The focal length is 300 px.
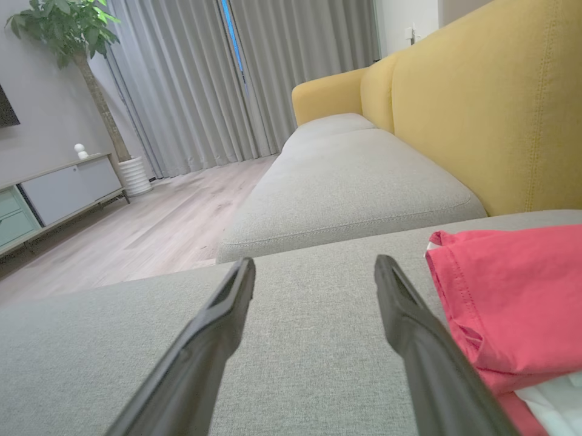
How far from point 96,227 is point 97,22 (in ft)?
6.051

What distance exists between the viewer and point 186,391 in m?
0.061

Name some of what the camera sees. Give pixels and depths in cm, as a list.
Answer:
- potted plant (62, 30): 263.7 cm
- pale wood floor (165, 212): 234.0 cm
- yellow backrest (528, 109): 44.2 cm
- low cabinet (13, 206): 192.3 cm

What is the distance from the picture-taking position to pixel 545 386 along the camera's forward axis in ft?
0.480

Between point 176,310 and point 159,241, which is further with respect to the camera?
point 159,241

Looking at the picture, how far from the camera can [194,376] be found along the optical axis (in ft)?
0.211

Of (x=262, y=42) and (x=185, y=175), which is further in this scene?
(x=185, y=175)

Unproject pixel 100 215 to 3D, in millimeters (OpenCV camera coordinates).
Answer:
(-1717, -20, 2797)

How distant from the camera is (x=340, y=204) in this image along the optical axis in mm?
605

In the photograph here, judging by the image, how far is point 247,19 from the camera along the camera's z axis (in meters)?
3.259

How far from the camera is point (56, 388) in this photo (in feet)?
0.862

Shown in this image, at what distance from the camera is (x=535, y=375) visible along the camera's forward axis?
0.145m

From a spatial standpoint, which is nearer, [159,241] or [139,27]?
[159,241]

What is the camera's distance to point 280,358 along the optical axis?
0.229m

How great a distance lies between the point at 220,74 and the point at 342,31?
4.523 ft

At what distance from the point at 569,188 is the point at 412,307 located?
21.66 inches

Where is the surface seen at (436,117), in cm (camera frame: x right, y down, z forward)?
(40.4, -28.0, 82.2)

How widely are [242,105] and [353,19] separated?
1472 mm
